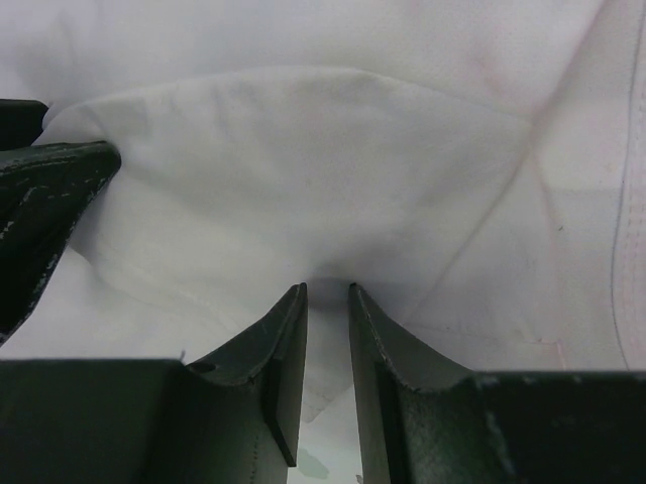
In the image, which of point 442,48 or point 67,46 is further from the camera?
point 67,46

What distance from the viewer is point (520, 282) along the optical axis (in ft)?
0.434

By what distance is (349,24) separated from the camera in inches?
4.82

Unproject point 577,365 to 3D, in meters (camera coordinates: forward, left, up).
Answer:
(0.134, -0.084, -0.040)

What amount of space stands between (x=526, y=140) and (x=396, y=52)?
0.048 metres

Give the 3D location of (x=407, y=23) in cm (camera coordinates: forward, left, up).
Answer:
(11.9, -2.3, 6.8)

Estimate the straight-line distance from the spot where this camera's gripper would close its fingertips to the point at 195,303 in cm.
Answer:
7.0

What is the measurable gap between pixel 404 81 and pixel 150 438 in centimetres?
11.9

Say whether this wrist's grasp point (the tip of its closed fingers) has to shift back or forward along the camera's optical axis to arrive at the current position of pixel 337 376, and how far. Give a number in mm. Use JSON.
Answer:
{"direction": "forward", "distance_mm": 20}

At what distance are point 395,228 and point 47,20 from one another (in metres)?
0.168

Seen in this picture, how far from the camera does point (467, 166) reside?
12.5cm

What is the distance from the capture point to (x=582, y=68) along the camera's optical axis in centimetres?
10.9

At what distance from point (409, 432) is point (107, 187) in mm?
169

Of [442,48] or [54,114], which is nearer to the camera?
[442,48]

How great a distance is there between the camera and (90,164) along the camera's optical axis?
0.150m

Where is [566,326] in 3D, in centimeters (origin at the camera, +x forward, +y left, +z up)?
(13.1, -7.9, -2.6)

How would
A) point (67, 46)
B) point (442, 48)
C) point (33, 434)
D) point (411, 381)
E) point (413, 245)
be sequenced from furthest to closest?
point (67, 46)
point (413, 245)
point (442, 48)
point (411, 381)
point (33, 434)

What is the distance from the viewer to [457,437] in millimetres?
41

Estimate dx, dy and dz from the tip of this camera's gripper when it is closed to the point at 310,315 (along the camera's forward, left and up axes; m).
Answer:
(0.015, 0.007, -0.010)

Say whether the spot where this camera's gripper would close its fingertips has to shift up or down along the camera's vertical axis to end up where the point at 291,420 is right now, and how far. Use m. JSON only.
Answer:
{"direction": "down", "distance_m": 0.029}

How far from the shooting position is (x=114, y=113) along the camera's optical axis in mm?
159

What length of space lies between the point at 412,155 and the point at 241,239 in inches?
2.99

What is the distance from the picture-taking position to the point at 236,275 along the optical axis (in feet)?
0.549

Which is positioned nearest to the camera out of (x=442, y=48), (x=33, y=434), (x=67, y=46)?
(x=33, y=434)

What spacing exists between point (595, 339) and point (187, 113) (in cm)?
16.4

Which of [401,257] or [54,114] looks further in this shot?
[54,114]

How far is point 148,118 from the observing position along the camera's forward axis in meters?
0.156
